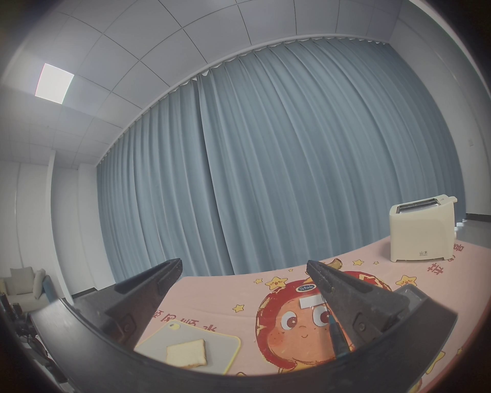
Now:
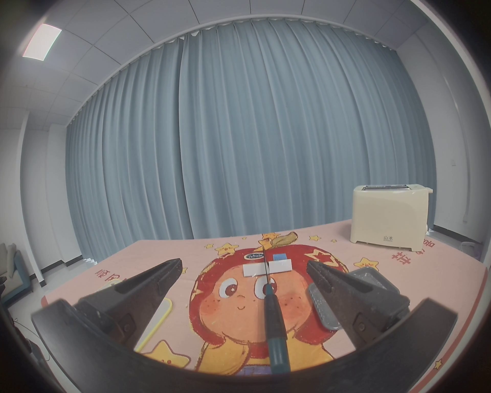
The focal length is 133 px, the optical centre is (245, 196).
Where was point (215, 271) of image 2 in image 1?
[272, 306]
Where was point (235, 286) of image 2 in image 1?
[295, 318]
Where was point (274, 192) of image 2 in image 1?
[308, 217]
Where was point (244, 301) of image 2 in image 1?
[306, 330]
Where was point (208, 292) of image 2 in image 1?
[271, 326]
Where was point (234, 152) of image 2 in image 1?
[264, 184]
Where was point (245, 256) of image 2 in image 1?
[297, 289]
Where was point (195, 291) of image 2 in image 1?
[258, 326]
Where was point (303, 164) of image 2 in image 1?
[333, 185]
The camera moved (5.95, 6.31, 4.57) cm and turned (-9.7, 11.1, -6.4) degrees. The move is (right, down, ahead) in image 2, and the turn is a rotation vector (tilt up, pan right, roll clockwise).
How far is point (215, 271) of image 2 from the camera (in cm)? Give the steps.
Same point in image 1: (272, 306)
Lens distortion: too large to triangulate
Depth ~ 32.4 cm
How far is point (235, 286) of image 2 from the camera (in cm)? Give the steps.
Same point in image 1: (295, 318)
Lens distortion: too large to triangulate
Depth ~ 25.9 cm
